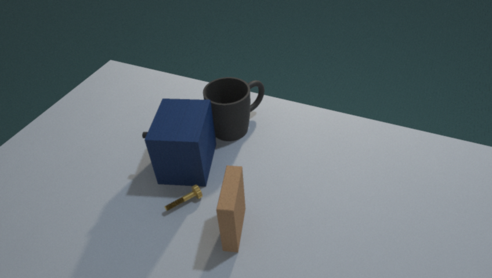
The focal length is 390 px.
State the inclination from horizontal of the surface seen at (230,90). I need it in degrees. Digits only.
88
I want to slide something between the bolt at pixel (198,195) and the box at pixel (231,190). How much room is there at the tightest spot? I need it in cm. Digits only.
4
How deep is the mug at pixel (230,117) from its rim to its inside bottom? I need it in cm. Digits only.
7
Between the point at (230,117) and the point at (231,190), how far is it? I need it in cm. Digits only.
17
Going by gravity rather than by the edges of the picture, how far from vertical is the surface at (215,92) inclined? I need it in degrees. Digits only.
2
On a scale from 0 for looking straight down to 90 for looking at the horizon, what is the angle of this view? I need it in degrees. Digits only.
47
